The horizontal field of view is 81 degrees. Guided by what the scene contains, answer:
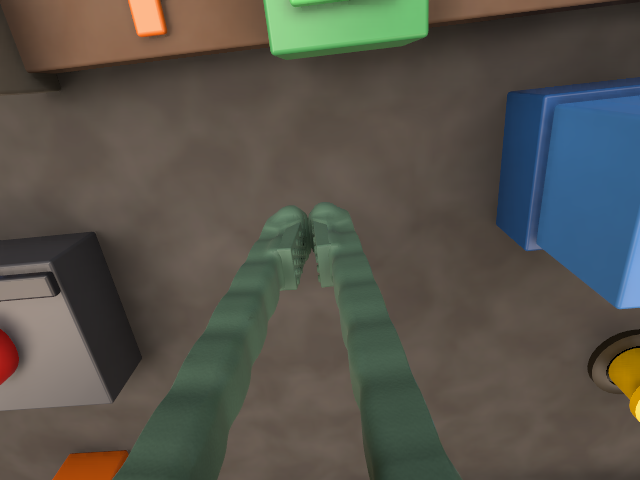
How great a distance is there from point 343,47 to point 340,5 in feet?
0.049

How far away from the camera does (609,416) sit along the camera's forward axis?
1.123ft

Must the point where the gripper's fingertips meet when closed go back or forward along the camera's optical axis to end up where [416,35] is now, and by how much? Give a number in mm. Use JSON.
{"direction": "back", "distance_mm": 20}

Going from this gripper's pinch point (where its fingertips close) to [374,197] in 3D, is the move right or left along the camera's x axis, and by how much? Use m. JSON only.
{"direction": "right", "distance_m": 0.043}

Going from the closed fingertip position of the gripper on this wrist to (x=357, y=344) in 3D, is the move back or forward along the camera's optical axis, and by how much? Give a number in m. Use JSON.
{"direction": "back", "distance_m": 0.087}

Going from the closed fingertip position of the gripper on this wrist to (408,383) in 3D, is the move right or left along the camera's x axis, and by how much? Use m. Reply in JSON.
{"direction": "right", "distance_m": 0.022}

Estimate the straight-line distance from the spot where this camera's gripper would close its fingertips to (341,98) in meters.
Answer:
0.108

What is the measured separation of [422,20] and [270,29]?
0.062m

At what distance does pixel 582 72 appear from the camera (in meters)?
0.228

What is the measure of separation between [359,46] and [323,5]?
0.074ft

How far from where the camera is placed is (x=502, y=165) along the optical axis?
0.248 metres

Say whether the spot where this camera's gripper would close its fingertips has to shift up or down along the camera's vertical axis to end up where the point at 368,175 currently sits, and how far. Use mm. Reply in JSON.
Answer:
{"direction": "up", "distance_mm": 40}

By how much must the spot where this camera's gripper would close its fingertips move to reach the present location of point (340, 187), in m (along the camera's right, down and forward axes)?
(0.019, -0.032, 0.086)

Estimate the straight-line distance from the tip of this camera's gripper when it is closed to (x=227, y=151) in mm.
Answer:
111

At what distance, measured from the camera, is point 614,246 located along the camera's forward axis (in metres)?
0.159

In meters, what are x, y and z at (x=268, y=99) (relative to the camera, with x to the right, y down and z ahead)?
(-0.033, -0.089, 0.237)

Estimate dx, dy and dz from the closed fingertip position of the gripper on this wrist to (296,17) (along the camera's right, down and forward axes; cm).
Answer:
(-0.5, -8.6, -2.2)

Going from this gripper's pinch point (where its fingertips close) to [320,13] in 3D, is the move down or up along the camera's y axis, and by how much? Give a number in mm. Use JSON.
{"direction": "up", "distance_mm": 87}

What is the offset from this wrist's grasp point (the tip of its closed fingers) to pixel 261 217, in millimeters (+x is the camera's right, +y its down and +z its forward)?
(-38, -12, 96)

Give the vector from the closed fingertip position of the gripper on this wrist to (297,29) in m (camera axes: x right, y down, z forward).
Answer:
(-0.005, -0.082, -0.020)
